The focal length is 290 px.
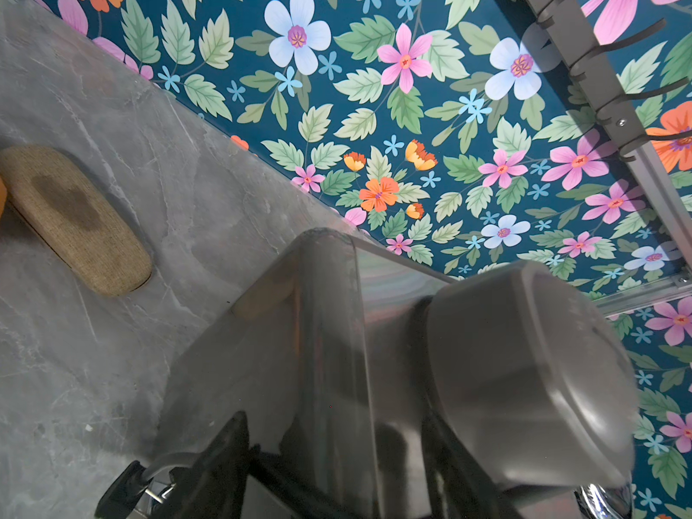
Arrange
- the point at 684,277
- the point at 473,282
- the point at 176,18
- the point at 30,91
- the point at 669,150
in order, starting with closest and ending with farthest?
the point at 473,282, the point at 30,91, the point at 176,18, the point at 669,150, the point at 684,277

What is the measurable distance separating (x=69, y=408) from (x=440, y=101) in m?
0.542

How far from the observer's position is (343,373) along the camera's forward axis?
0.096m

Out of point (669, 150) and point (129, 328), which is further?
point (669, 150)

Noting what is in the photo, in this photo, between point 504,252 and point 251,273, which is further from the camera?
point 504,252

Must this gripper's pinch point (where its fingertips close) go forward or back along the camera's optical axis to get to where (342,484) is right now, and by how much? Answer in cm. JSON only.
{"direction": "back", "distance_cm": 1.7}

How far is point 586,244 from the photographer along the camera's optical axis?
60.6 cm

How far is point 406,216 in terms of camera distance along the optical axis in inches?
23.98

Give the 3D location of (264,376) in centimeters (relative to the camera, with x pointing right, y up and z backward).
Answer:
(-3.3, -4.4, -11.6)

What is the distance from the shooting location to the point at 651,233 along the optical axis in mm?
568

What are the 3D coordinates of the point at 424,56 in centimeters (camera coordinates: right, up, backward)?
(10.7, 26.0, -40.0)

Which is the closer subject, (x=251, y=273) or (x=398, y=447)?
(x=398, y=447)

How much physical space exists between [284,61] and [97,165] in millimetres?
276

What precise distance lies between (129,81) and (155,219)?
20.8 cm

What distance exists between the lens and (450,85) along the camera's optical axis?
1.386 feet

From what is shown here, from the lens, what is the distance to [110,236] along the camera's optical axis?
0.899 ft

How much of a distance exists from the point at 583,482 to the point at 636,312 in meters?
0.811

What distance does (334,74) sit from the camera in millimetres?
430

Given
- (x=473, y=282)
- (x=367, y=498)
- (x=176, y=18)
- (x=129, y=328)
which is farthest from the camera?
(x=176, y=18)

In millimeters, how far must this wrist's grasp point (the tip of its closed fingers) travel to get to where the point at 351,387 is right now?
13

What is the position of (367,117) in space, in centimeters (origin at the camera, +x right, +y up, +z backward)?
(3.4, 21.4, -47.0)

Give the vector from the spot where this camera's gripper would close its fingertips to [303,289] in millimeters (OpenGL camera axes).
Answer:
(-15, 40, -17)

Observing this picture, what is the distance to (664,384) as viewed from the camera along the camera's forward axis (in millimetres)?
598

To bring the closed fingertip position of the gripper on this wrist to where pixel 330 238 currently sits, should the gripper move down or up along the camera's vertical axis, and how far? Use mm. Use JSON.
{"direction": "up", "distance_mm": 59}

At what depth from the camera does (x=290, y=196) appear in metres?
0.503

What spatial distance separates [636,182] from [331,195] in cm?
52.2

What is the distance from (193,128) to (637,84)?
60.8cm
